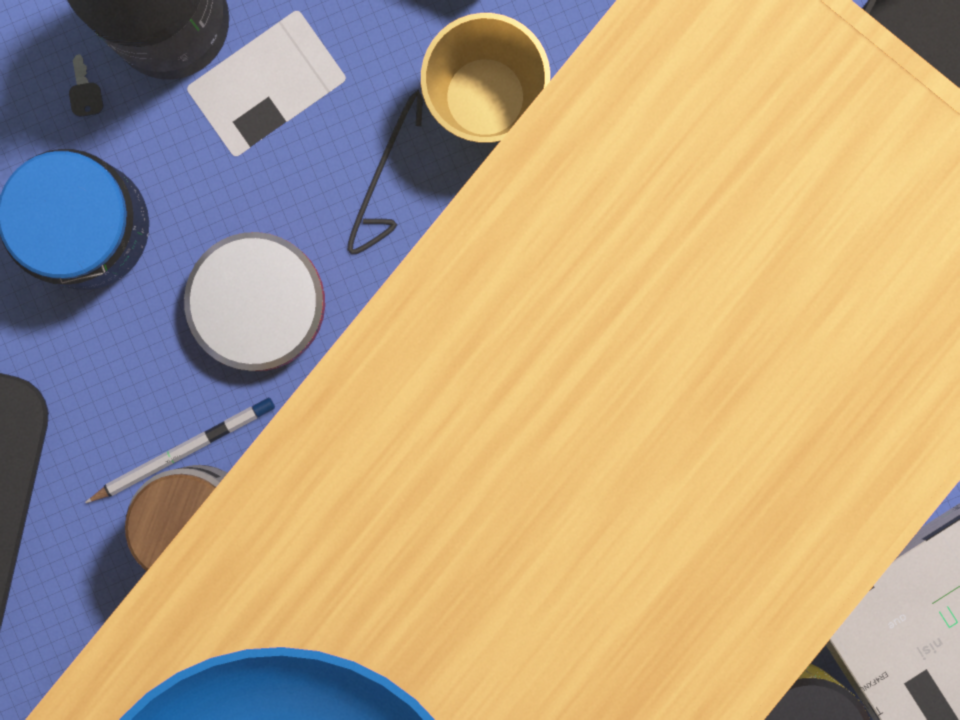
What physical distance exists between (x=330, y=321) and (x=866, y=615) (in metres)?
0.376

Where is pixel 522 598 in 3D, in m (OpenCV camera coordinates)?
(0.015, 0.085, 0.915)

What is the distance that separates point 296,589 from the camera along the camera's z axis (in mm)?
915

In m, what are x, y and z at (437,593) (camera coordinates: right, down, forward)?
(-0.015, 0.084, 0.915)

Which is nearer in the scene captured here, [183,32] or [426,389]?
[426,389]

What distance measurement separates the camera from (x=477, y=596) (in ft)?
3.002

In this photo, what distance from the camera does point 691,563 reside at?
3.003ft

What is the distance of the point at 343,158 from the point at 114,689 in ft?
2.387

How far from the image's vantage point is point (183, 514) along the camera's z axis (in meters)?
1.480

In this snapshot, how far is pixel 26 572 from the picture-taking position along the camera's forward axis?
1595mm

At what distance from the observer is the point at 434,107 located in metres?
1.500

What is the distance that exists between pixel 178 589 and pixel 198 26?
634 millimetres

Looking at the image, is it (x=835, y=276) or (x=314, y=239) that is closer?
(x=835, y=276)

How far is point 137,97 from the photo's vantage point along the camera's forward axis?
1.599 m

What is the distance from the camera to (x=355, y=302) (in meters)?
1.597

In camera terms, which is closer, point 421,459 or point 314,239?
point 421,459

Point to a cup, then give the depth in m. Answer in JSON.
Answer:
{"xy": [483, 75], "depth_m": 1.595}

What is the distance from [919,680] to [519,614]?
67.5 centimetres
